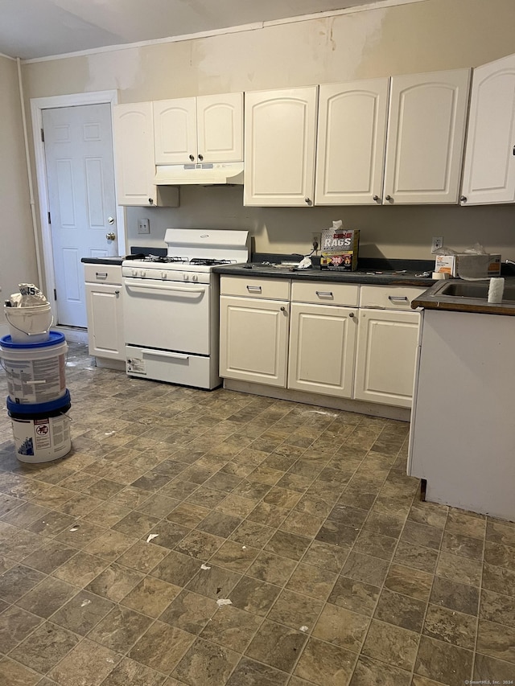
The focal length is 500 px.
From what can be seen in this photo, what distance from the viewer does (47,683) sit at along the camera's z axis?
1328mm

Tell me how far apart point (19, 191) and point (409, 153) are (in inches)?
146

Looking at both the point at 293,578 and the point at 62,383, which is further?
the point at 62,383

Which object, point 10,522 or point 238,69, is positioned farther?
point 238,69

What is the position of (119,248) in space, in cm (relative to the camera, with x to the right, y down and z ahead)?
(-127, -87, 459)

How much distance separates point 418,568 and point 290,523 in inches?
20.7

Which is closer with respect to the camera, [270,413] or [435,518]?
[435,518]

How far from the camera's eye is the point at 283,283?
10.8ft

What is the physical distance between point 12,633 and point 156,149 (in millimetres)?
3312

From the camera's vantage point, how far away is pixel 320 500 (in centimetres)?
224

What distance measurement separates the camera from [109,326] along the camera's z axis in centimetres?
404

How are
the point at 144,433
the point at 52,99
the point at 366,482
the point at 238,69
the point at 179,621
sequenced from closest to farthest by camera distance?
the point at 179,621 → the point at 366,482 → the point at 144,433 → the point at 238,69 → the point at 52,99

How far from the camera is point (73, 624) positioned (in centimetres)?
152

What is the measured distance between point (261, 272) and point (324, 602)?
7.17 ft

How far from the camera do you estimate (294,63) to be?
353 cm

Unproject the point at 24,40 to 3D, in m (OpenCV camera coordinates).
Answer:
(-1.94, -2.52, 4.16)

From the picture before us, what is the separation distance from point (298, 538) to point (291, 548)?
0.22 ft

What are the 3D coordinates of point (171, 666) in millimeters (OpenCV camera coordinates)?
(-237, 896, 1381)

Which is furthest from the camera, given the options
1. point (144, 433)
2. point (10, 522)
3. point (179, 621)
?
point (144, 433)

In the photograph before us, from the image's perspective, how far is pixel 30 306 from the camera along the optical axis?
8.03 ft

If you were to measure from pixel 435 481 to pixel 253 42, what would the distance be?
3252 millimetres

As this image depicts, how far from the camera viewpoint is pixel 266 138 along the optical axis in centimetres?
339

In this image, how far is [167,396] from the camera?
11.6 feet
